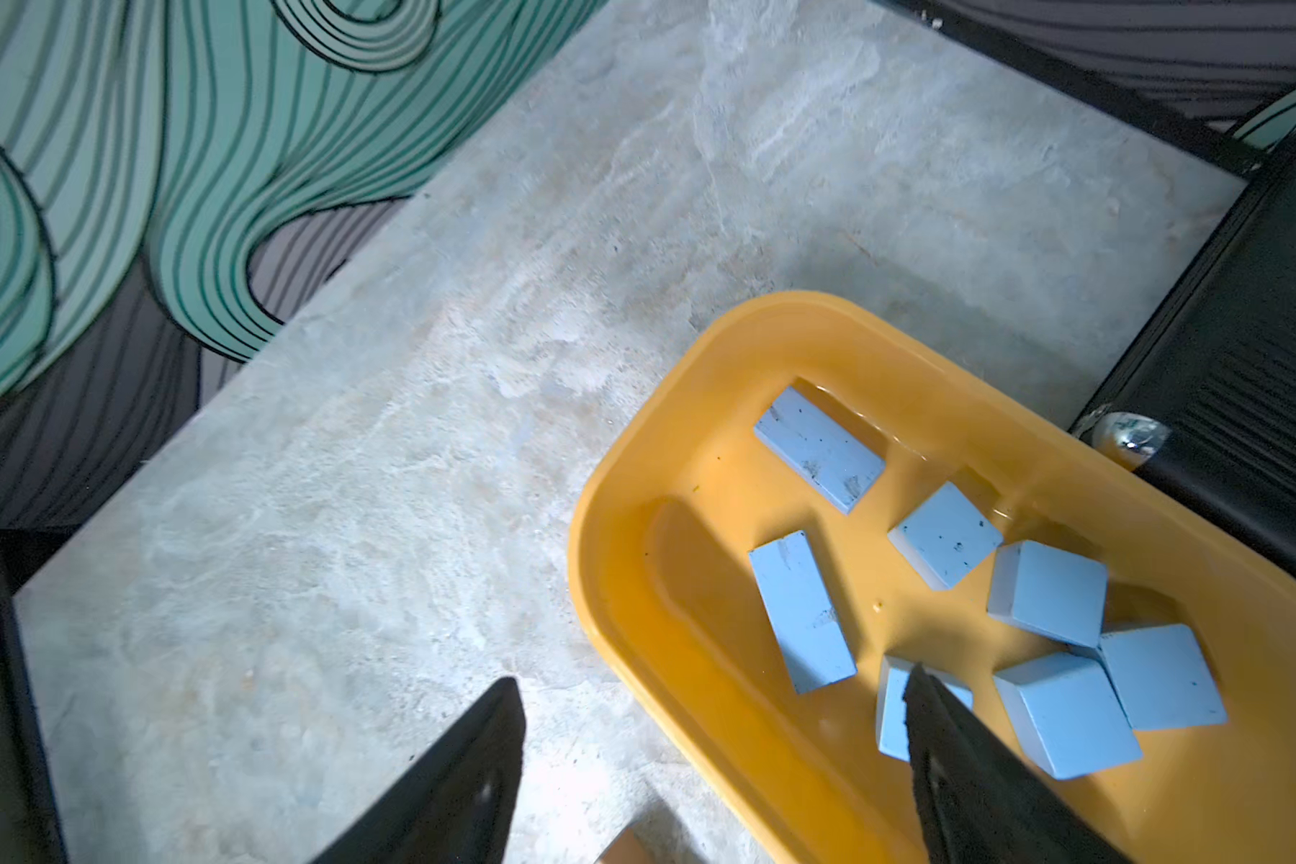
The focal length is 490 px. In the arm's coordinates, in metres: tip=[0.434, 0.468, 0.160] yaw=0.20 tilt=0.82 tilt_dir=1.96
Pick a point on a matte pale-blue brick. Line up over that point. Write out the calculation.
Matte pale-blue brick: pixel (1058, 697)
Spot straight below the gripper: (766, 649)
Error right in the image ~ 0.108 m
Error up in the image ~ -0.011 m
Image right, in the arm's axes = (cos(yaw), sin(yaw)) = (cos(0.20), sin(0.20)) = (0.980, 0.199)
Image up, in the arm's axes = (-sin(yaw), cos(yaw)) = (-0.199, 0.980)
Move = error right * image right + error up * image up = 0.108 * (0.980, 0.199) + (-0.011) * (-0.199, 0.980) = (0.108, 0.011) m
Target = tip + move = (0.434, 0.468) + (0.108, 0.011) = (0.542, 0.479) m
Distance to move = sqrt(0.108**2 + 0.011**2) = 0.109 m
Lined up to begin with (within 0.02 m)? 0.109 >= 0.02, so no
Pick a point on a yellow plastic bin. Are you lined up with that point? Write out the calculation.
Yellow plastic bin: pixel (1264, 787)
Spot straight below the gripper: (766, 649)
Error right in the image ~ 0.153 m
Error up in the image ~ -0.030 m
Image right, in the arm's axes = (cos(yaw), sin(yaw)) = (cos(0.20), sin(0.20)) = (0.980, 0.199)
Image up, in the arm's axes = (-sin(yaw), cos(yaw)) = (-0.199, 0.980)
Move = error right * image right + error up * image up = 0.153 * (0.980, 0.199) + (-0.030) * (-0.199, 0.980) = (0.156, 0.001) m
Target = tip + move = (0.434, 0.468) + (0.156, 0.001) = (0.590, 0.469) m
Distance to move = sqrt(0.156**2 + 0.001**2) = 0.156 m
Lined up (within 0.02 m)? 0.156 >= 0.02, so no
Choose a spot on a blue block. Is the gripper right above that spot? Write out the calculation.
Blue block: pixel (799, 433)
Spot straight below the gripper: (766, 649)
Error right in the image ~ 0.022 m
Error up in the image ~ 0.093 m
Image right, in the arm's axes = (cos(yaw), sin(yaw)) = (cos(0.20), sin(0.20)) = (0.980, 0.199)
Image up, in the arm's axes = (-sin(yaw), cos(yaw)) = (-0.199, 0.980)
Move = error right * image right + error up * image up = 0.022 * (0.980, 0.199) + 0.093 * (-0.199, 0.980) = (0.003, 0.096) m
Target = tip + move = (0.434, 0.468) + (0.003, 0.096) = (0.437, 0.564) m
Distance to move = sqrt(0.003**2 + 0.096**2) = 0.096 m
Lined up (within 0.02 m)? 0.096 >= 0.02, so no
